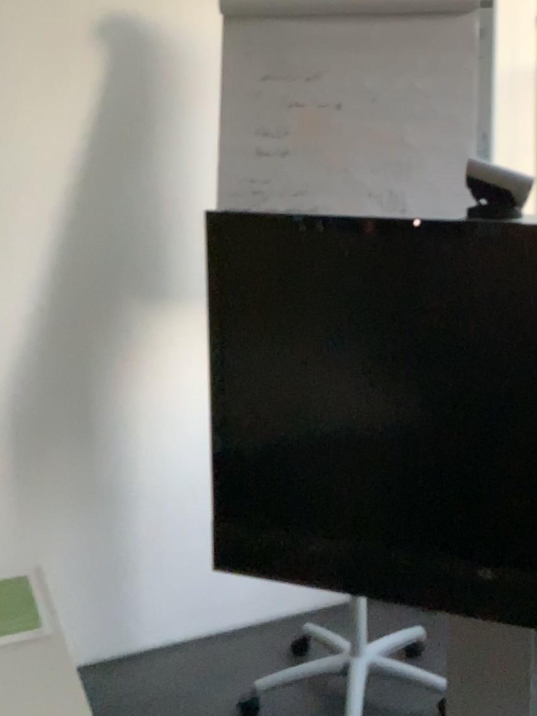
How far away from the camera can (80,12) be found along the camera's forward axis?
2.83m

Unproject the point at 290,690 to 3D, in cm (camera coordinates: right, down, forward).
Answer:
(6, 89, 293)

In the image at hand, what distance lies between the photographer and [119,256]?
119 inches

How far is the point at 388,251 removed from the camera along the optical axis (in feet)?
7.07

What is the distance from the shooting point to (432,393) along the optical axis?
218 centimetres

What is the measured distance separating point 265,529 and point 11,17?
1.50m

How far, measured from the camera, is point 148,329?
3.09 metres

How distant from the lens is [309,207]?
2695 millimetres

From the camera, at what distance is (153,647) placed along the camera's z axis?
3300 millimetres

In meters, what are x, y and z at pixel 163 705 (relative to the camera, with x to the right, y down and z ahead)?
(-0.28, 0.95, 3.01)

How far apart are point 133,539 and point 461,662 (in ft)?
4.01

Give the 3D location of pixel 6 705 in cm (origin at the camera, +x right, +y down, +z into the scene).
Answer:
(-40, 53, 170)

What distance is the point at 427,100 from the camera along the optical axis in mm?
2637

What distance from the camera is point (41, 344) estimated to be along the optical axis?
2.99 metres
